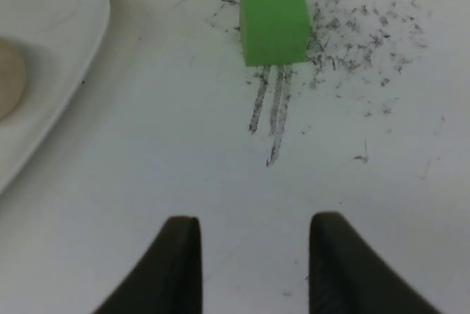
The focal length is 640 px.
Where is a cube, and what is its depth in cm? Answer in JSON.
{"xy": [275, 28], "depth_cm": 34.4}
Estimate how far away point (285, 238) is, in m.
0.31
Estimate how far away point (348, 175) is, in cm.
32.6
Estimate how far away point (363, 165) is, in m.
0.33
